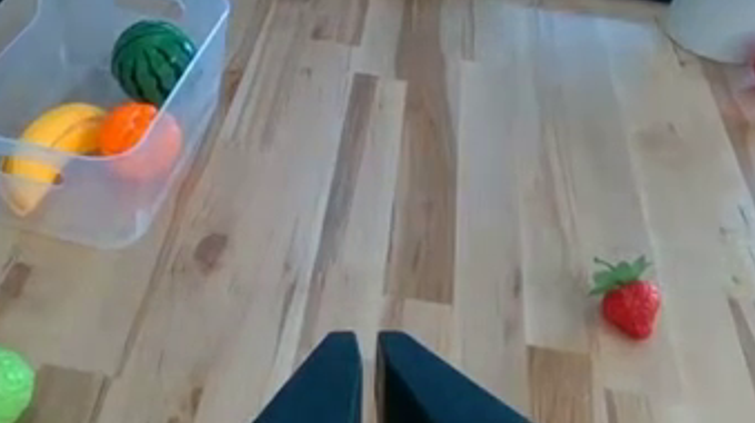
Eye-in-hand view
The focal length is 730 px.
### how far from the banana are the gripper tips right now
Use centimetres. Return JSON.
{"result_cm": 36.9}

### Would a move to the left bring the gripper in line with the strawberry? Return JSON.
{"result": false}

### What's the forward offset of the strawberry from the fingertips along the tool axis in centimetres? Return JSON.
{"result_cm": 29.3}

